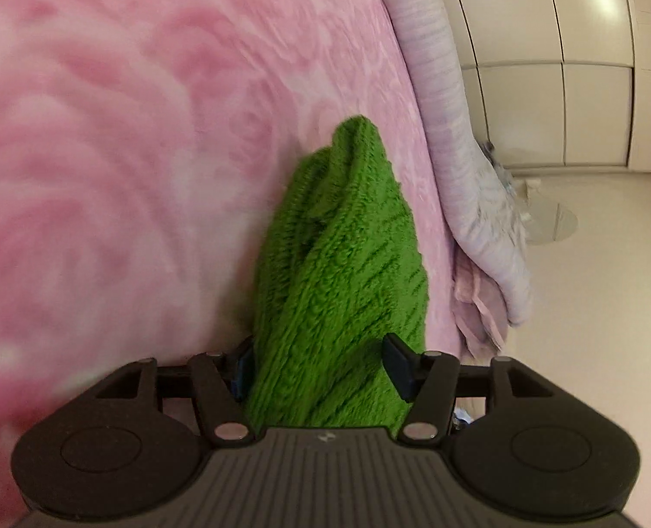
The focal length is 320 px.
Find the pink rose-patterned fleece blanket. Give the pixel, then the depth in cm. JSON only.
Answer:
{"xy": [138, 158], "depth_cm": 8.8}

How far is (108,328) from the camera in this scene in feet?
0.25

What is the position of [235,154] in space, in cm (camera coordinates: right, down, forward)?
(-4.1, -4.9, 13.5)

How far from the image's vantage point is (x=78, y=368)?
66 mm

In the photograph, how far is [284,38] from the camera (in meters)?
0.18

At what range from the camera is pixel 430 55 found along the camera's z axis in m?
0.55

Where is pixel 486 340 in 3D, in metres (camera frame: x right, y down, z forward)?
(0.697, 0.331, 1.235)

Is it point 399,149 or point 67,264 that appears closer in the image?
point 67,264

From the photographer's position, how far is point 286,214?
148 mm

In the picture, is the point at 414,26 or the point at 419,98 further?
the point at 419,98

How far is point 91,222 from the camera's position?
0.07 m

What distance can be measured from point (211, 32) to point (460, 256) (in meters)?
1.15

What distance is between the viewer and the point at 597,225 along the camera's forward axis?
1637 mm

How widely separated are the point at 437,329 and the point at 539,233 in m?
1.60

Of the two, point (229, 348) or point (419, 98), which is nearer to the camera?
point (229, 348)

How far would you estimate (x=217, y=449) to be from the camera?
55mm

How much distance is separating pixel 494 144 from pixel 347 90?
7.756 feet

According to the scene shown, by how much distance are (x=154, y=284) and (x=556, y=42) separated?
2470mm
